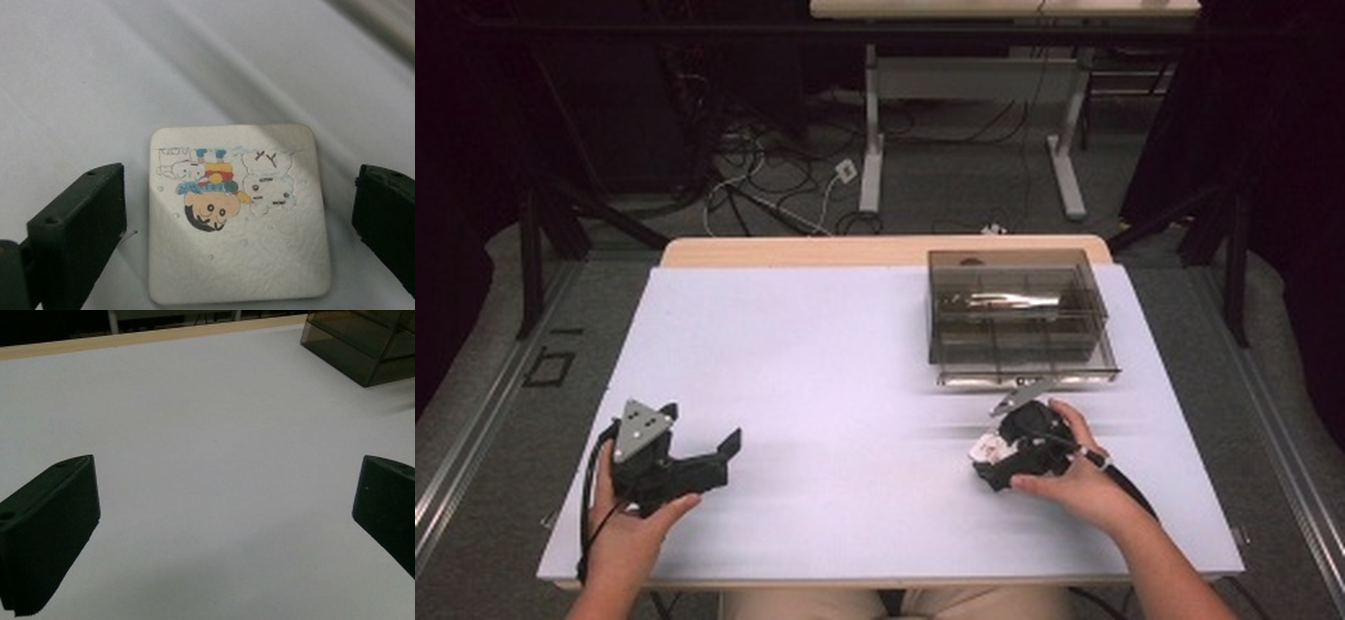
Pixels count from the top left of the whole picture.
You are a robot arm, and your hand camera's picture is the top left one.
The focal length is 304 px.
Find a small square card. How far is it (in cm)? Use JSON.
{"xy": [238, 214], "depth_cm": 10.0}
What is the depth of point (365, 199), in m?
0.082
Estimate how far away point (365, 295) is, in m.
0.100
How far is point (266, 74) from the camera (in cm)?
12.0
